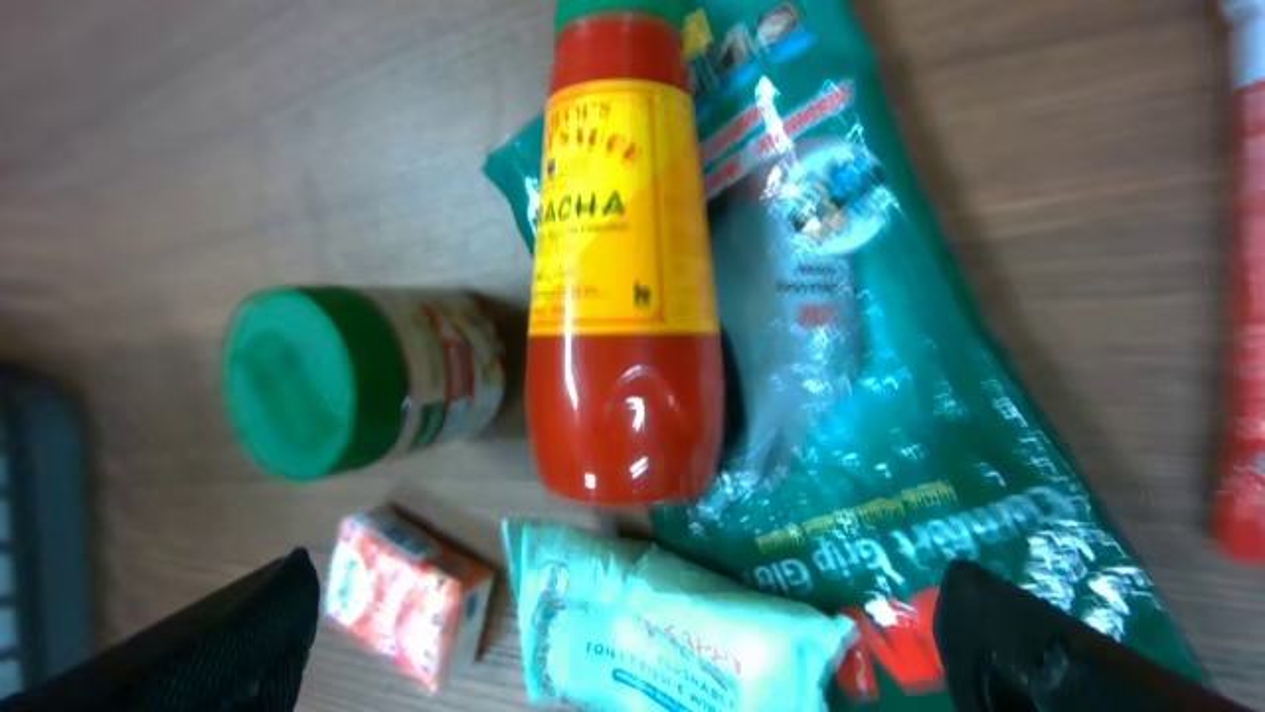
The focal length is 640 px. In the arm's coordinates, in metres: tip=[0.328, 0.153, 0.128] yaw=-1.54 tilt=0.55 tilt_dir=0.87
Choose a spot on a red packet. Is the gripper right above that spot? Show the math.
Red packet: at (406, 590)
Going straight down, the gripper lands at: (785, 439)
Offset right in the picture ≈ -0.152 m
Offset up in the picture ≈ -0.077 m
Picture right, in the arm's axes = (cos(yaw), sin(yaw)) = (cos(-1.54), sin(-1.54)) = (0.031, -1.000)
Picture up, in the arm's axes = (-sin(yaw), cos(yaw)) = (1.000, 0.031)
Move = offset right × picture right + offset up × picture up = -0.152 × (0.031, -1.000) + (-0.077) × (1.000, 0.031) = (-0.082, 0.150) m
New position = tip + move = (0.328, 0.153) + (-0.082, 0.150) = (0.246, 0.303) m
Distance to move = √((-0.082)² + 0.150²) = 0.171 m
Lined up (within 0.02 m)? 0.171 ≥ 0.02, so no
